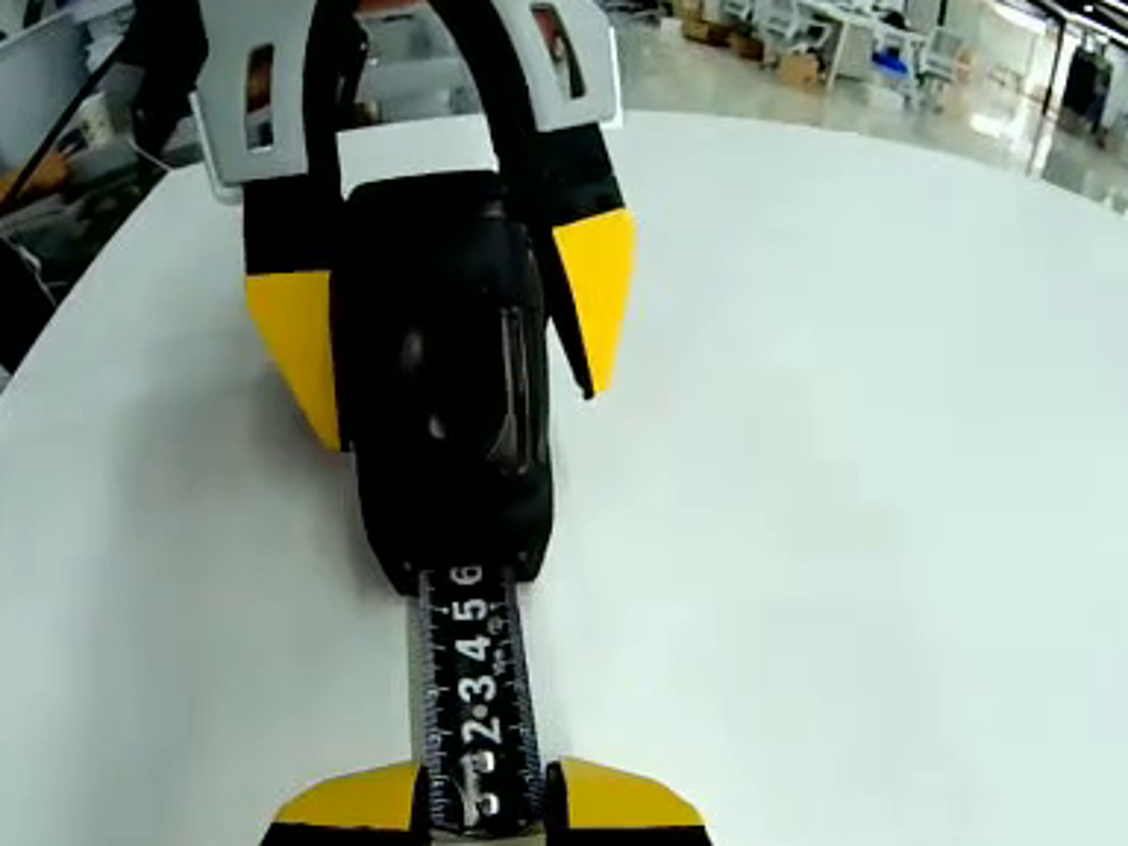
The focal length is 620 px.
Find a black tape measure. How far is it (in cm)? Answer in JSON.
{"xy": [477, 706], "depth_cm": 12.3}
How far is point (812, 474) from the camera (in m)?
0.186
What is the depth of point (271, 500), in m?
0.190
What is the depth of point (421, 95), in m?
1.050
